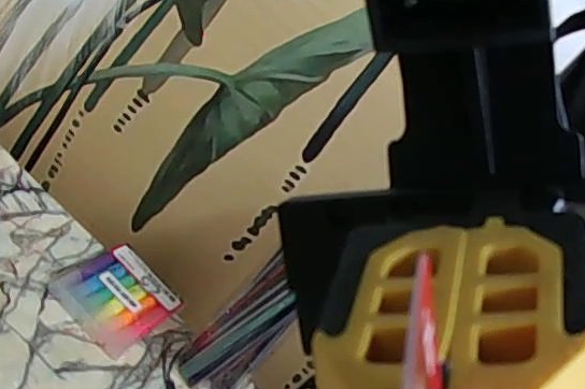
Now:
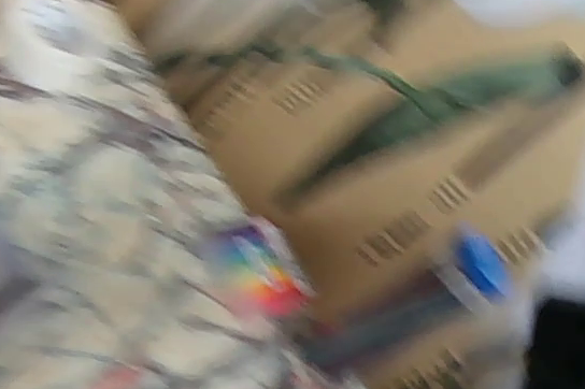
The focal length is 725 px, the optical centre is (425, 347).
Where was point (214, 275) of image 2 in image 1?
[77, 314]
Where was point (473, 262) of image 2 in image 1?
hidden
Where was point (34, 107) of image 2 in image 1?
out of view
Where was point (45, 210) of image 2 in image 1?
out of view
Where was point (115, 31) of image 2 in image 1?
out of view
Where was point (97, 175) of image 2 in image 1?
out of view
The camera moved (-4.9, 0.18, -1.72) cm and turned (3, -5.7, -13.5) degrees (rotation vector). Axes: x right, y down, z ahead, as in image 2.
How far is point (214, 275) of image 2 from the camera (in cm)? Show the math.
In image 1: (77, 314)
Lens distortion: too large to triangulate
Estimated depth ≈ 64.2 cm
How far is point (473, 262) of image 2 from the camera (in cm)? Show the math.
In image 1: hidden, so can't triangulate
Estimated depth ≈ 61.6 cm
